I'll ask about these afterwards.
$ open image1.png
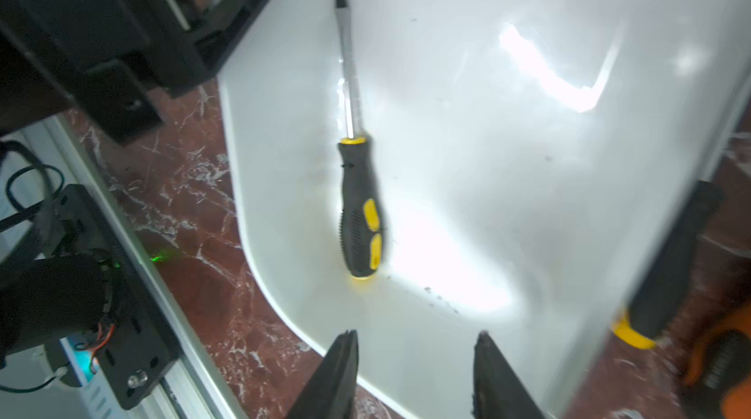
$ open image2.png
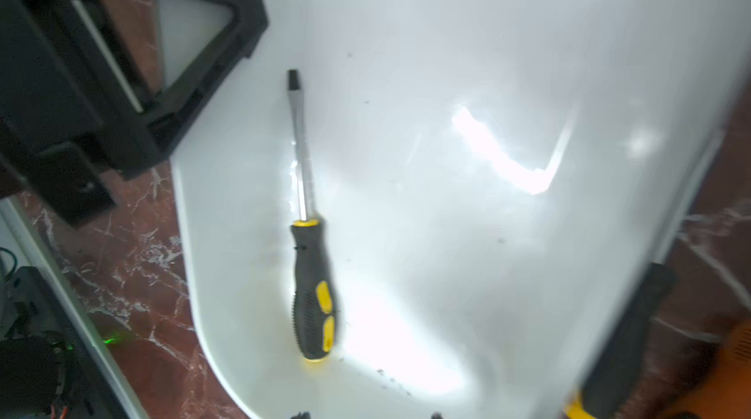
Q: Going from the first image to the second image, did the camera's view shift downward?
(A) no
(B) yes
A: (A)
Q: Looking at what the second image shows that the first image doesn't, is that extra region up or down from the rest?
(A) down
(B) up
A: (B)
